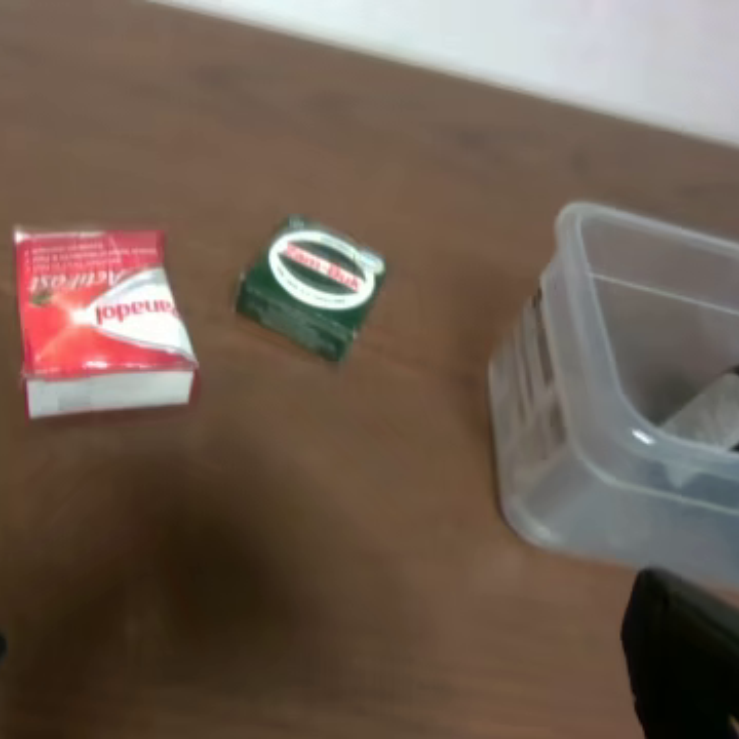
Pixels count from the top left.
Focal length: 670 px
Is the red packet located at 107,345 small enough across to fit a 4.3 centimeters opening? No.
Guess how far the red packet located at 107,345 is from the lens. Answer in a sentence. The camera is 26.9 centimeters from the red packet located at 107,345.
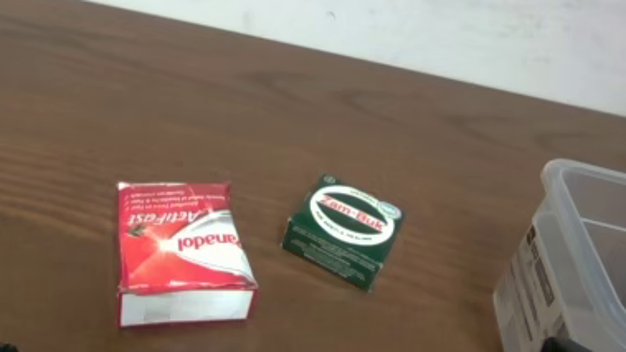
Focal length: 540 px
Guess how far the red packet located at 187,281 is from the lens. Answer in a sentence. The camera is 26.7 centimeters from the red packet located at 187,281.
